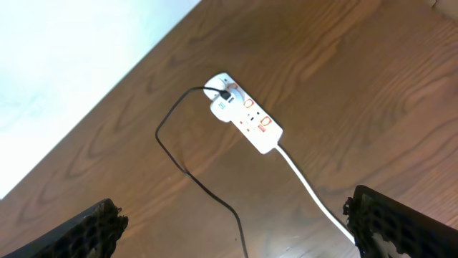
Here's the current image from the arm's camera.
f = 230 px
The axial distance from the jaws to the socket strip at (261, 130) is 36 cm.
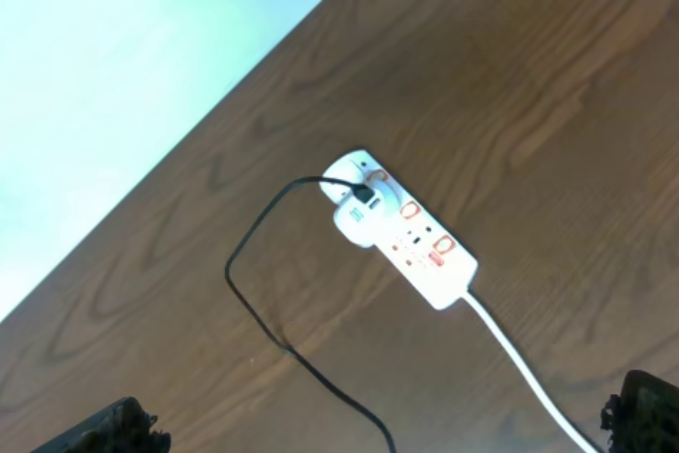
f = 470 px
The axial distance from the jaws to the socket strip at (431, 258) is 37 cm.
